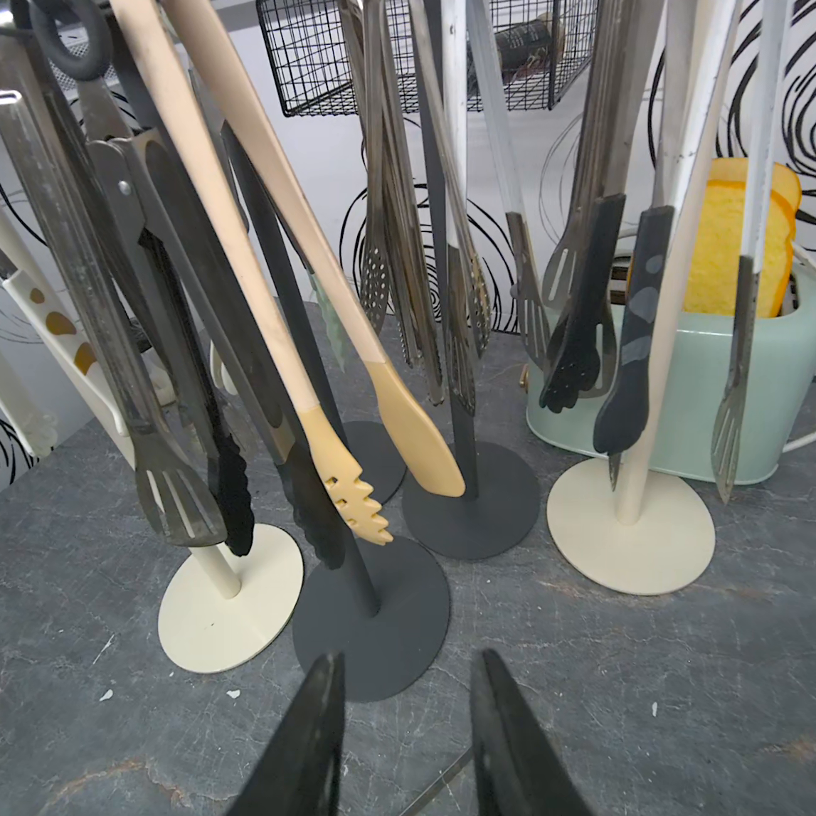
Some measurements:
Prompt: left/right distance from the fingertips to the yellow bread slice located at x=712, y=287
A rough figure will do. Don't use digits.
Response: twenty-four centimetres to the right

Prompt: How far should I advance the hand so its fingertips are level with the yellow bread slice located at x=712, y=287? A rough figure will do. Don't use digits.
Response: thirty-one centimetres

